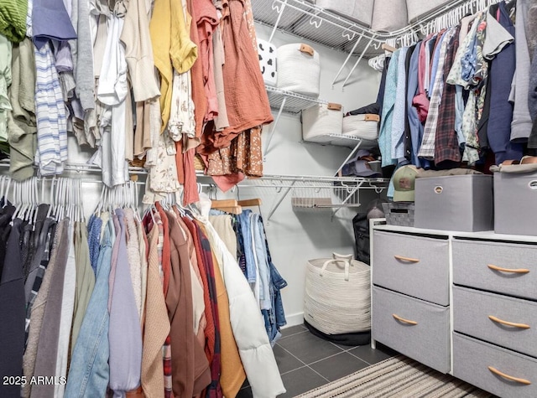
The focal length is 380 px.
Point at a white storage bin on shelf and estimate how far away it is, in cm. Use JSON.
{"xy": [299, 69], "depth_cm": 207.1}
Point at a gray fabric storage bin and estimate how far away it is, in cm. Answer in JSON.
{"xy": [411, 335], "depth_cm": 193.9}
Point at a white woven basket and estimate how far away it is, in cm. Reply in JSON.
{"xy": [337, 295], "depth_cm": 219.1}
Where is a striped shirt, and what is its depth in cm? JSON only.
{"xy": [49, 114], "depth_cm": 144.5}
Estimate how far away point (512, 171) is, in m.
1.64
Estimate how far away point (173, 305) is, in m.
1.43
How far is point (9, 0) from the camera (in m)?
1.29
